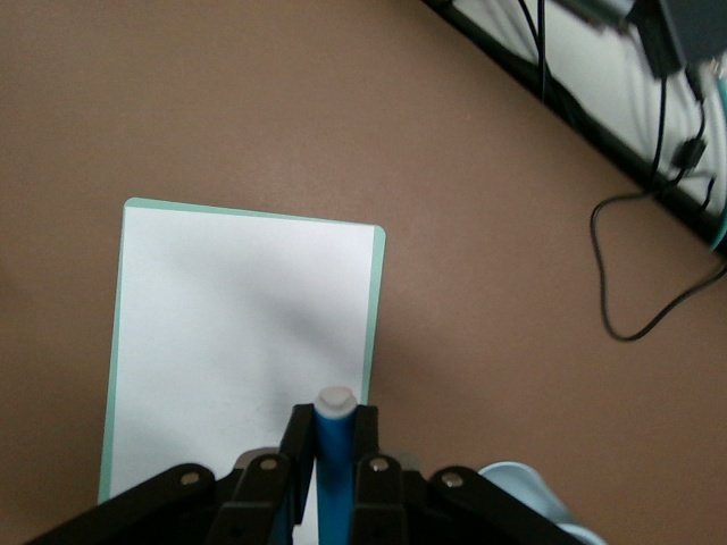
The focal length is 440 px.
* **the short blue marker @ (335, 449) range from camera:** 14.8 cm.
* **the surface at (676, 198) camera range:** 40.5 cm.
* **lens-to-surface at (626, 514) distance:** 41.4 cm.
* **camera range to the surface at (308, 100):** 37.7 cm.
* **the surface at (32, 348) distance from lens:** 36.8 cm.
